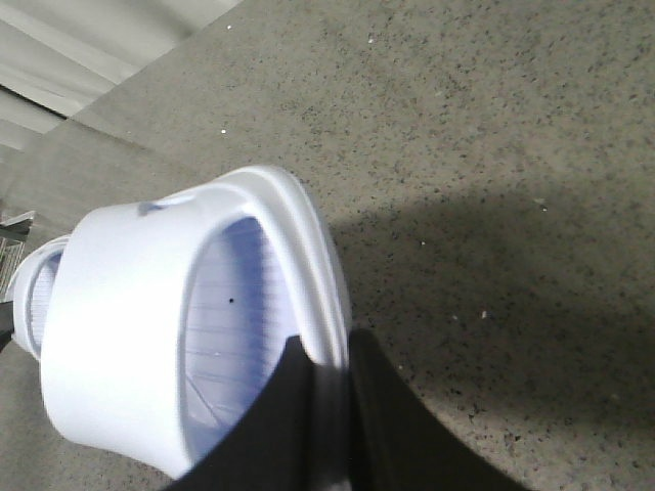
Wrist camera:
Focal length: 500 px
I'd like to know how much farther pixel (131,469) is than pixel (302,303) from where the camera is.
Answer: 311 mm
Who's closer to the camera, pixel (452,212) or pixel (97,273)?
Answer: pixel (97,273)
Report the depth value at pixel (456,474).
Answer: 62 mm
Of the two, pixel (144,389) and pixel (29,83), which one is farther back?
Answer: pixel (29,83)
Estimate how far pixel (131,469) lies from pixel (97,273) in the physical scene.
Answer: 344 mm
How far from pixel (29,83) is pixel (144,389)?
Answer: 882 mm
